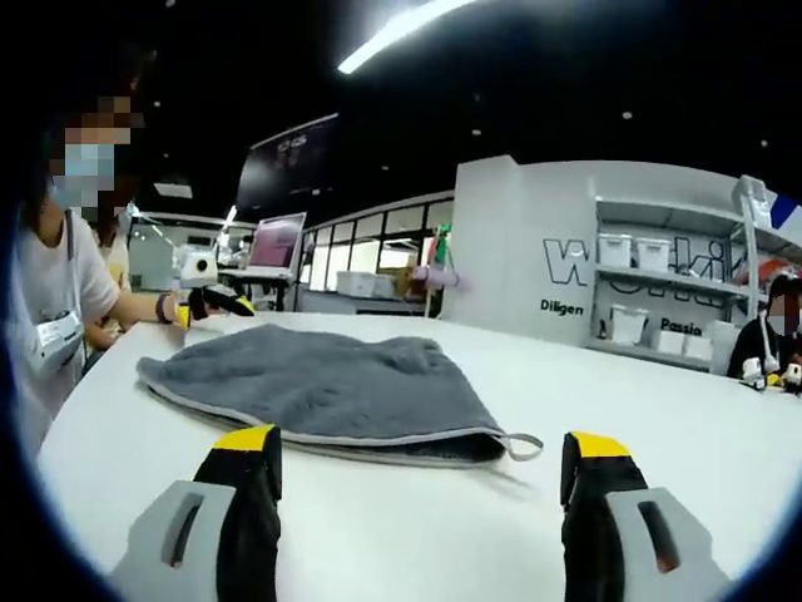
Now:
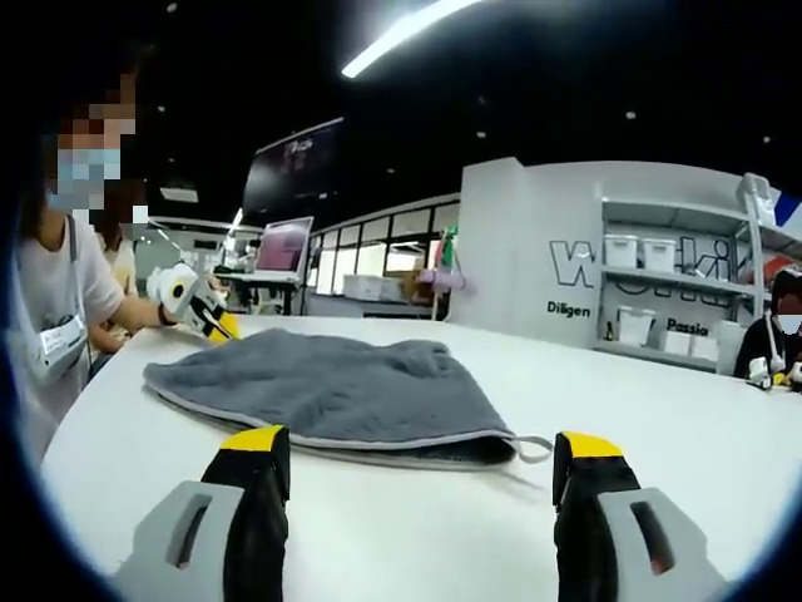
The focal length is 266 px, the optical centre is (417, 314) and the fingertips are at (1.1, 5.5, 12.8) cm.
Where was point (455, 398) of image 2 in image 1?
[445, 395]
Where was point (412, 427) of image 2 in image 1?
[402, 423]
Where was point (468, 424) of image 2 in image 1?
[457, 421]
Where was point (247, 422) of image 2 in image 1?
[238, 417]
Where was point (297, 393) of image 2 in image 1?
[288, 388]
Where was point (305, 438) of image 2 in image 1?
[294, 434]
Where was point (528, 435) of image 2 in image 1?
[517, 433]
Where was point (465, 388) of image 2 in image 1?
[455, 384]
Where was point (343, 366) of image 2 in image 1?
[334, 363]
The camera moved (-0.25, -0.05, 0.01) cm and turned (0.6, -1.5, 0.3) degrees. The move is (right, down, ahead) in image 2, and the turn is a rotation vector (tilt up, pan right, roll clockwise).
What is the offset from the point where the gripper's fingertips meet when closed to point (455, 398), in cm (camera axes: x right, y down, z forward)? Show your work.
Match in image 1: (445, 395)
Lens distortion: small
Without the rotation = (445, 395) rotated by (-0.6, 1.5, -0.3) degrees = (453, 398)
Parallax in x = 453 − 455 = -2 px, too small to triangulate
Depth by eye ≈ 25.6 cm
Right of the camera ≈ 3.8 cm
Down from the camera ≈ 8.4 cm
From the fingertips = (right, down, depth) − fingertips = (3.8, 8.4, 25.6) − (1.1, 5.5, 12.8) = (2.7, 2.9, 12.8) cm
Is that point where the fingertips would close? no
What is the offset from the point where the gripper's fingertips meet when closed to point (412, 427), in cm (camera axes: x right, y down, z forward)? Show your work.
Match in image 1: (402, 423)
Lens distortion: small
Without the rotation = (402, 423) rotated by (-0.6, 1.5, -0.3) degrees = (410, 426)
Parallax in x = 410 − 412 = -2 px, too small to triangulate
Depth by eye ≈ 19.2 cm
Right of the camera ≈ -0.4 cm
Down from the camera ≈ 8.7 cm
From the fingertips = (right, down, depth) − fingertips = (-0.4, 8.7, 19.2) − (1.1, 5.5, 12.8) = (-1.5, 3.2, 6.4) cm
Is that point where the fingertips would close? no
